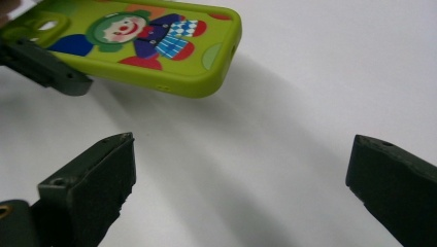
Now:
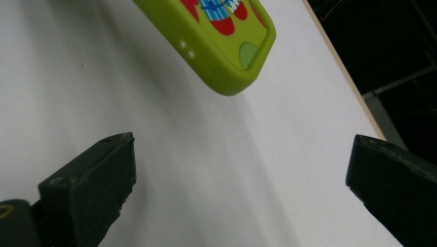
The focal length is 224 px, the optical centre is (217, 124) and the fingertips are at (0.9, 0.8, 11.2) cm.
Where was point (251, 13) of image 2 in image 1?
[212, 20]
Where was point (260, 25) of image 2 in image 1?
[223, 22]
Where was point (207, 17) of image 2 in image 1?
[168, 58]
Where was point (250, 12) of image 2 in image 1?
[211, 21]
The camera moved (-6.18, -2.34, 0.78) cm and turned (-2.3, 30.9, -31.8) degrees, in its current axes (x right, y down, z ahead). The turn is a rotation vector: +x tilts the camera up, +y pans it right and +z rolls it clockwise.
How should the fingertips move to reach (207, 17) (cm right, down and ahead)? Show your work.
In image 1: (168, 58)
Lens distortion: small
Corrected for the turn = (168, 58) rotated by (2.3, -30.9, 31.8) degrees = (79, -30)
Parallax in x = 79 - 207 = -128 px
Pixels from centre = 79 - 217 = -138 px
Depth = (focal length · move right - pixels from centre · move ahead) / parallax = (224 · (-6.18) - (-138) · 0.78) / (-128) = (-1384.32 - (-107.64)) / (-128) = -1276.68 / (-128) = 10.0 cm
Right of the camera = (x - centre x) · depth / focal length = (207 - 217) · 10.0 / 224 = -0.4 cm
Down from the camera = (y - centre y) · depth / focal length = (17 - 124) · 10.0 / 224 = -4.8 cm
From the fingertips = (right, down, depth) - fingertips = (-0.4, -4.8, 10.0) - (0.9, 0.8, 11.2) = (-1.3, -5.6, -1.2) cm
Is that point where the fingertips would close? no
